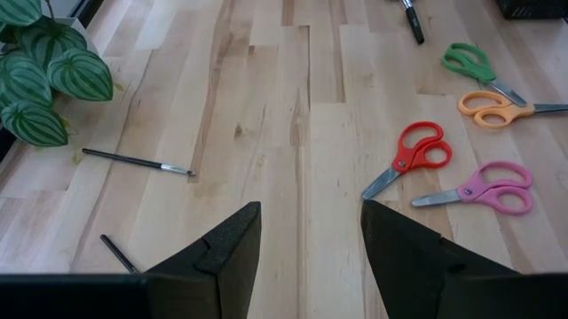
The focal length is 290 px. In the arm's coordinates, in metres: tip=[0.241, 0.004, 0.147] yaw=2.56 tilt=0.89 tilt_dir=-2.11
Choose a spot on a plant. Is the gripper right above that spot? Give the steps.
Plant: at (48, 63)
Going straight down, the gripper lands at: (309, 280)
Error right in the picture ≈ -0.273 m
Error up in the picture ≈ 0.209 m
Picture right, in the arm's axes = (cos(yaw), sin(yaw)) = (cos(2.56), sin(2.56)) = (-0.836, 0.549)
Picture up, in the arm's axes = (-sin(yaw), cos(yaw)) = (-0.549, -0.836)
Move = error right × picture right + error up × picture up = -0.273 × (-0.836, 0.549) + 0.209 × (-0.549, -0.836) = (0.113, -0.325) m
Goal = tip + move = (0.241, 0.004) + (0.113, -0.325) = (0.354, -0.321) m
Length of the move = √(0.113² + (-0.325)²) = 0.344 m
Lined up (within 0.02 m)? 0.344 ≥ 0.02, so no
